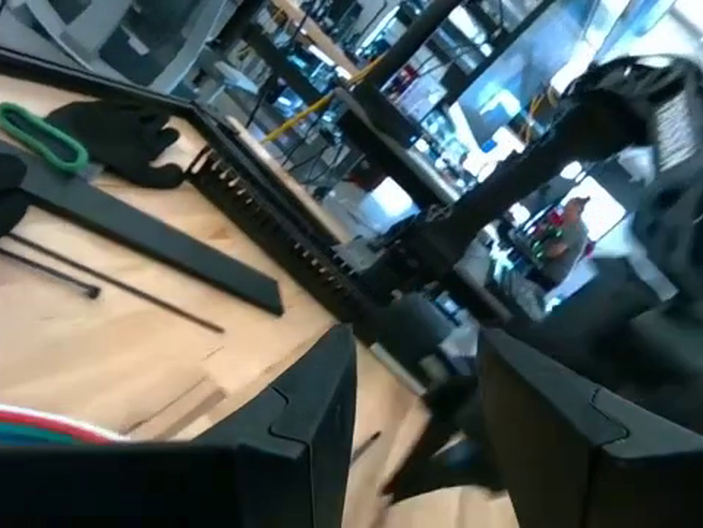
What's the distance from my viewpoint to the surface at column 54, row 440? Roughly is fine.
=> about 25 cm
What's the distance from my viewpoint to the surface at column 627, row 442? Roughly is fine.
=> about 6 cm
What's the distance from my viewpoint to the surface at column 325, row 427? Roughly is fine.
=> about 7 cm
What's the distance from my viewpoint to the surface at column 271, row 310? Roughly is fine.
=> about 48 cm
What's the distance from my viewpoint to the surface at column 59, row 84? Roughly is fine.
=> about 50 cm
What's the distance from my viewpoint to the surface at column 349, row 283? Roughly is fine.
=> about 58 cm
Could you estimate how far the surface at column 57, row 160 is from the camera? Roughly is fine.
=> about 39 cm
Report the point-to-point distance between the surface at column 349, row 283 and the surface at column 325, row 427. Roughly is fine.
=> about 51 cm
